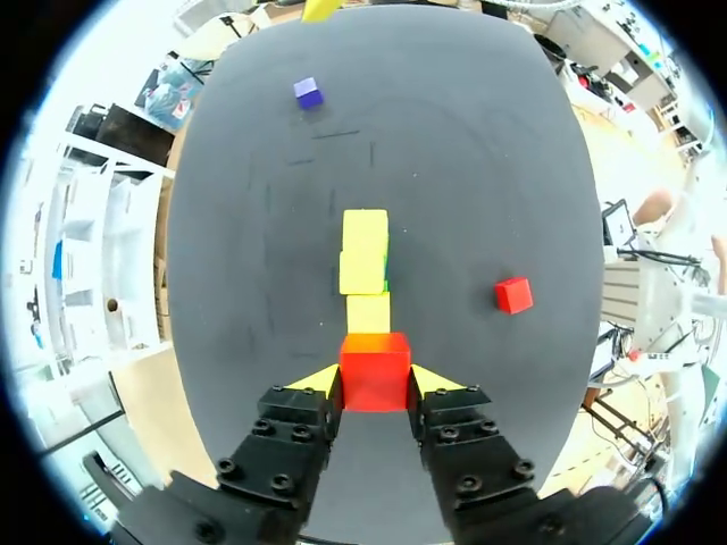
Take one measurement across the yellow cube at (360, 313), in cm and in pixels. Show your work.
Actual span ~ 3.0 cm
Edges: (346, 314), (388, 312)
Span in the image = sqrt((388 - 346)**2 + (314 - 312)**2) = 42 px
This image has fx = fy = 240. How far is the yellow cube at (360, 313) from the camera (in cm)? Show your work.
Distance = focal length * actual span / span in the image = 240 * 3.0 / 42 = 17.1 cm
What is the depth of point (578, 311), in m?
0.23
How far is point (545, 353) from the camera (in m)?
0.24
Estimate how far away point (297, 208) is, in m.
0.26
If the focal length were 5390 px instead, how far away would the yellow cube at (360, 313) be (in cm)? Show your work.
Distance = focal length * actual span / span in the image = 5390 * 3.0 / 42 = 385.0 cm
